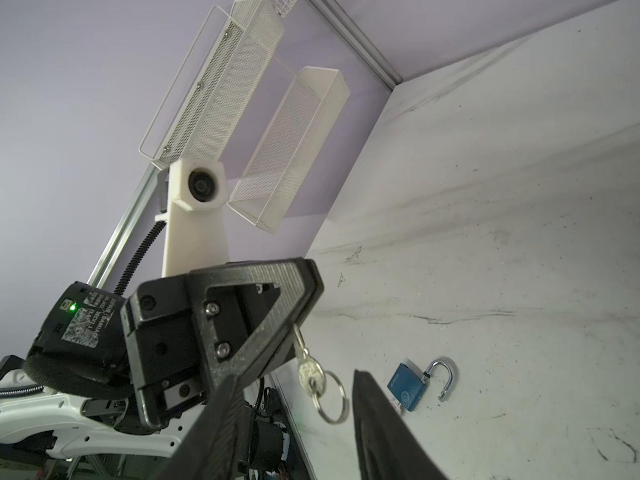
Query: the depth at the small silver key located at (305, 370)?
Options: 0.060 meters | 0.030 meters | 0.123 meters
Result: 0.123 meters
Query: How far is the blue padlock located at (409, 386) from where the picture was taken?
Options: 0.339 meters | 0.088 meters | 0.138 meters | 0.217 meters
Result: 0.339 meters
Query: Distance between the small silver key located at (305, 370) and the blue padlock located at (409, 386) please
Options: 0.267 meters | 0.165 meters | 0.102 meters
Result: 0.267 meters
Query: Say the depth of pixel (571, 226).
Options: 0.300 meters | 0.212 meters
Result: 0.300 meters
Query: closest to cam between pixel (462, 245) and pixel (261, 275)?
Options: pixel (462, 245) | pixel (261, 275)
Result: pixel (261, 275)
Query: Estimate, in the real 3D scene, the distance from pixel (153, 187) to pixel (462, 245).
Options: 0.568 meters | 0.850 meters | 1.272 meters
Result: 0.568 meters
